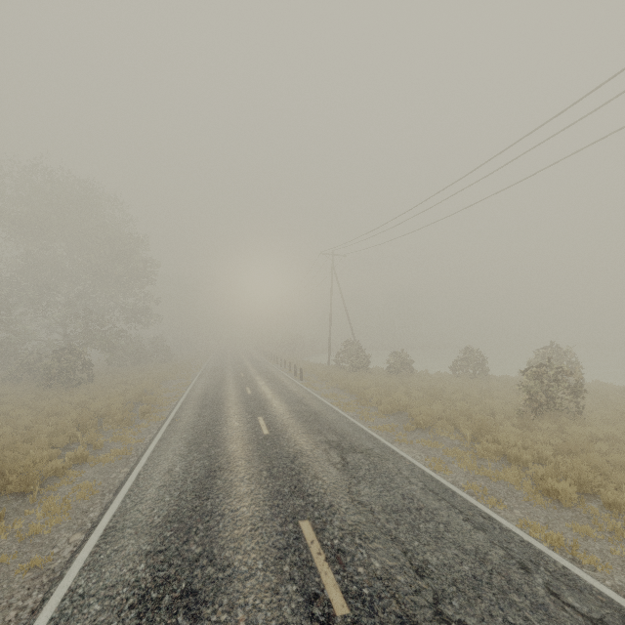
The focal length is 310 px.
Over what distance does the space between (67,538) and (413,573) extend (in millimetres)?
6135

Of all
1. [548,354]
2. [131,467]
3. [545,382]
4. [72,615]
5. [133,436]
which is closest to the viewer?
[72,615]

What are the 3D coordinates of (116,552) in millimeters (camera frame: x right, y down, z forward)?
(-3223, 3947, 5145)

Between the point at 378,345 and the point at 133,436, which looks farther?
the point at 378,345

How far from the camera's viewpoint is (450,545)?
5.11 m

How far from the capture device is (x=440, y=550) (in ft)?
16.4

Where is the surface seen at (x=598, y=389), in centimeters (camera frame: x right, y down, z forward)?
(1484, 398, 1623)

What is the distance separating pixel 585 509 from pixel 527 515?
46.0 inches

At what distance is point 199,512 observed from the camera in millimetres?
6152

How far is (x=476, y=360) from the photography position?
2388cm

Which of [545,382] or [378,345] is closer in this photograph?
[545,382]

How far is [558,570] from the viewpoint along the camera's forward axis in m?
4.62

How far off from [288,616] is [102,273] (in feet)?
103

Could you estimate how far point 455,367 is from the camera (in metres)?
23.7

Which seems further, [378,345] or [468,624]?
[378,345]

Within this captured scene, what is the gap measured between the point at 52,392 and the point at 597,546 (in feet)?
83.9

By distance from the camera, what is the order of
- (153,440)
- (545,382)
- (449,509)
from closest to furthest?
(449,509)
(153,440)
(545,382)

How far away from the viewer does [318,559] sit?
15.7ft

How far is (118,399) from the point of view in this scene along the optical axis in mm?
15625

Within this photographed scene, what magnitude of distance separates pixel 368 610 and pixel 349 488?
10.0ft

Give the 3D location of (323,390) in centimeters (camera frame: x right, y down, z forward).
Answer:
(72, 500, 2011)
